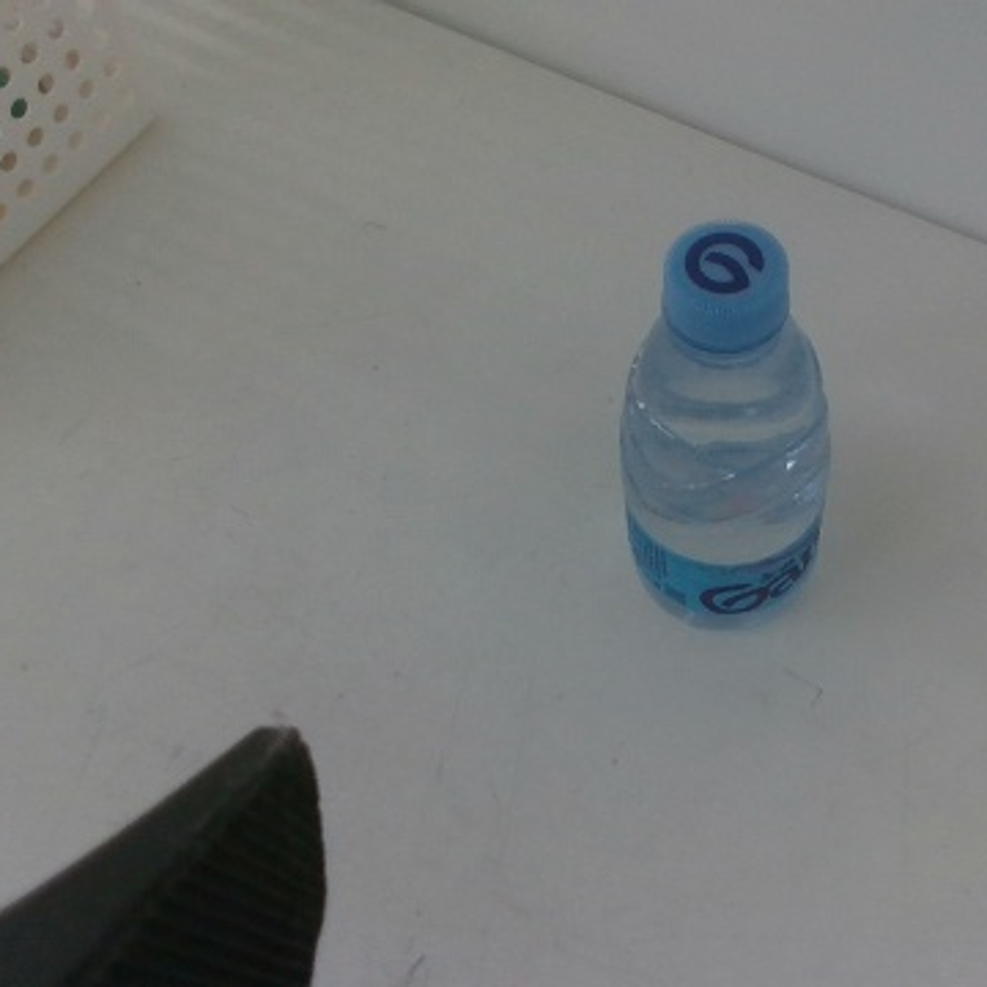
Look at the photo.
How far should the hand move laterally to line up with the bottle, in cm? Answer: 1.8 to the right
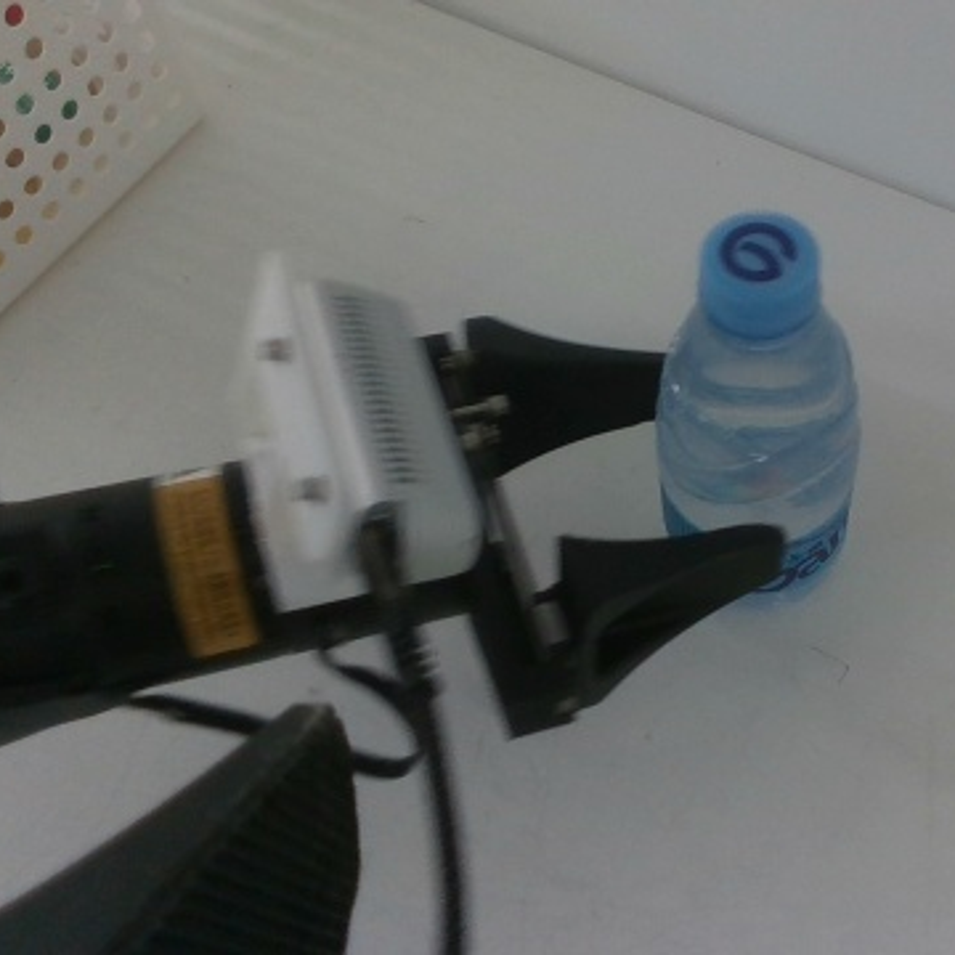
How far should the hand move laterally to line up with the bottle, in cm? Answer: 2.1 to the right
